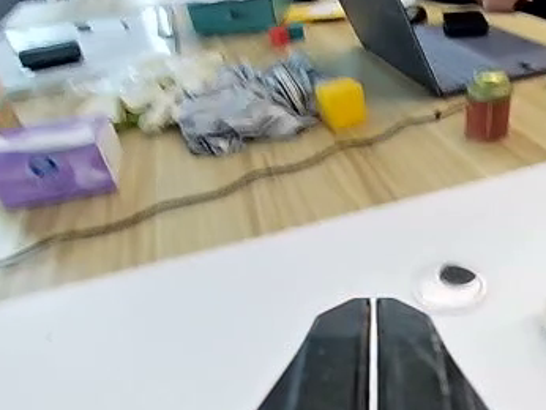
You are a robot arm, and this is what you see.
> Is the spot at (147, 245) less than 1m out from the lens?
yes
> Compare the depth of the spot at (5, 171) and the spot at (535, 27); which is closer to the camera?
the spot at (5, 171)
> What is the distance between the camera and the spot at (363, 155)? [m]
approx. 0.571m
